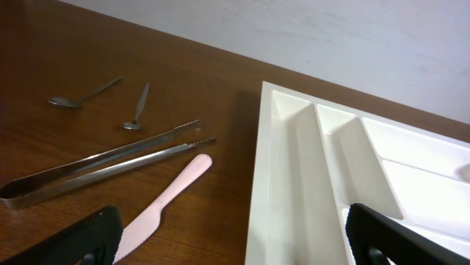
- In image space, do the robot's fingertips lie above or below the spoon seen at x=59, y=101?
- Below
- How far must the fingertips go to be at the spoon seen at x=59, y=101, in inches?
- 13 inches
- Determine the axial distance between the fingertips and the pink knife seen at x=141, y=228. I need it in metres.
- 0.09 metres
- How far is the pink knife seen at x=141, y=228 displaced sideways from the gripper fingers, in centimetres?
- Left by 9 centimetres
